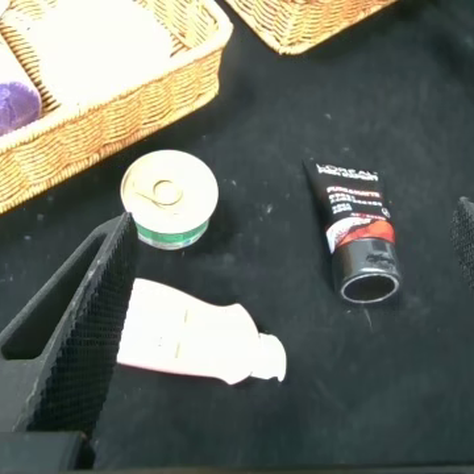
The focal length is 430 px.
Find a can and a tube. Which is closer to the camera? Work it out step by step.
Can: at (170, 186), depth ≈ 29.5 cm
Tube: at (345, 188), depth ≈ 34.1 cm
Compare the depths: 29.5 < 34.1
Answer: can
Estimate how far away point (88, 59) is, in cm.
33.4
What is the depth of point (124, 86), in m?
0.284
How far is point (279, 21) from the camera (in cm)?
39.6
